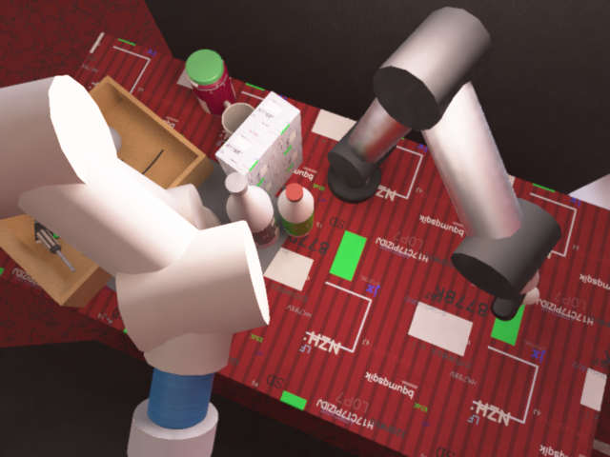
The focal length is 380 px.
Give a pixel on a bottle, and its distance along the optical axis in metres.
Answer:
(252, 210), 0.606 metres

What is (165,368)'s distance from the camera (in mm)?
327

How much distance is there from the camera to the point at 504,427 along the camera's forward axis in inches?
28.70

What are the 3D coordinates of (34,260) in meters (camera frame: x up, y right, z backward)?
(-0.066, -0.557, -0.785)

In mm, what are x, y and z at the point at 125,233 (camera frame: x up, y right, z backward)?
(-4, -146, -309)

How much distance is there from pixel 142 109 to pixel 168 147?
0.095 meters

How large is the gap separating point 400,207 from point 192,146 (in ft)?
1.527

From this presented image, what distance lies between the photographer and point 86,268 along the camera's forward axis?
810 mm

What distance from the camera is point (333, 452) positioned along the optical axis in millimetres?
1305

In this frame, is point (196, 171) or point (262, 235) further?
point (196, 171)

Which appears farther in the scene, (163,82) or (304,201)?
(163,82)

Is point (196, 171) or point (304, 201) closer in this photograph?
point (304, 201)

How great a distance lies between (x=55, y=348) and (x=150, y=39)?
1.426 meters

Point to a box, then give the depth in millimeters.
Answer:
[265, 146], 639 millimeters

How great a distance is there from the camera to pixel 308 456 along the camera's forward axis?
1.171 meters

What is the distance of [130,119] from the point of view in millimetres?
893

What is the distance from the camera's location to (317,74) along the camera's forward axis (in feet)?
3.555

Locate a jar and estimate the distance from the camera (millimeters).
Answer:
(210, 81), 774 millimeters

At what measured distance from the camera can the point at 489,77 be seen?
0.853 meters

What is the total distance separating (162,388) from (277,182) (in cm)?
52.8
